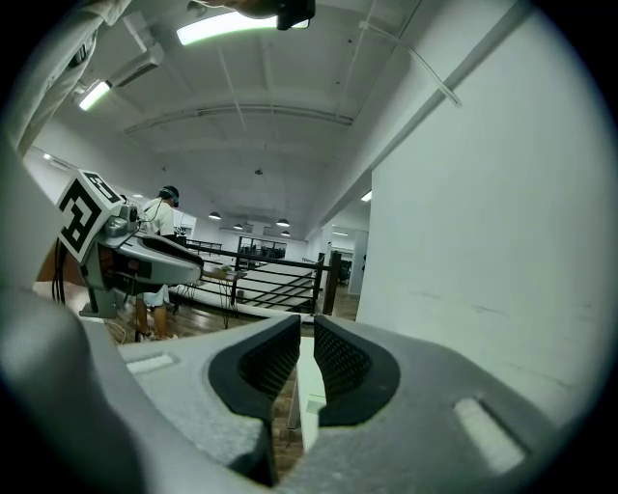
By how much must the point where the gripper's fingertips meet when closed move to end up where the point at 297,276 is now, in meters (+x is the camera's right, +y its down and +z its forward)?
(-0.249, 0.848, 3.771)

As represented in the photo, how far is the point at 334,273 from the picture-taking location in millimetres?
2611

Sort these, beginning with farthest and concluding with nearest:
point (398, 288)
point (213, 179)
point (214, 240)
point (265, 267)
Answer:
point (214, 240)
point (213, 179)
point (265, 267)
point (398, 288)

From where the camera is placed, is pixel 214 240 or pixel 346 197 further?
pixel 214 240

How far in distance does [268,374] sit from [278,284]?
3.773 metres

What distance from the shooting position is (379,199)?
4.118 feet

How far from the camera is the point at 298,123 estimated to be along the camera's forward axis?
224.6 cm

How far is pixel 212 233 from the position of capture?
207.50 inches

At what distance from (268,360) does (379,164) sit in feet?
5.536

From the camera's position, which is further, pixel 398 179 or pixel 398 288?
pixel 398 179

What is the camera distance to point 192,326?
5.001ft

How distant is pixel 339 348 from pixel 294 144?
357.7 cm

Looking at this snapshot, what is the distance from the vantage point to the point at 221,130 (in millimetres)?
2344

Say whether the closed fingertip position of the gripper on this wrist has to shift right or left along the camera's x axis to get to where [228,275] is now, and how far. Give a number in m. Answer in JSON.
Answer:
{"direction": "left", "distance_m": 1.134}

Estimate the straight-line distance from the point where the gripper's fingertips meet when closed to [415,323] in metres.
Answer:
0.869

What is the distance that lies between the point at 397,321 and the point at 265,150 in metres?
3.877

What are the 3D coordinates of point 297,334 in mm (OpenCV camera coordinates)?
(-7, 68, 97)

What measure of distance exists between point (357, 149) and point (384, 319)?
2.045 metres

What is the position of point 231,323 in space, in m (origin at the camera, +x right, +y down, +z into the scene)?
(-1.158, 1.227, 1.898)

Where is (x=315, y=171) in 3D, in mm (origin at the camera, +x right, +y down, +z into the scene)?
(223, -2017, 3792)

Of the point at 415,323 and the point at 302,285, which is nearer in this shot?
the point at 415,323

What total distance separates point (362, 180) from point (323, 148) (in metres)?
1.803

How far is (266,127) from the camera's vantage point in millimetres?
2369

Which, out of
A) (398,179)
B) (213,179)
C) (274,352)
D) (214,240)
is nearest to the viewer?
(274,352)

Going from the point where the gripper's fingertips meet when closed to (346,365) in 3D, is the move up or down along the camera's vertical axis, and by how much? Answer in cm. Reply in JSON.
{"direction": "down", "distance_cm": 1.9}

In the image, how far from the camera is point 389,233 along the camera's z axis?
1.031 meters

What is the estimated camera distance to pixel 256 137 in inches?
103.20
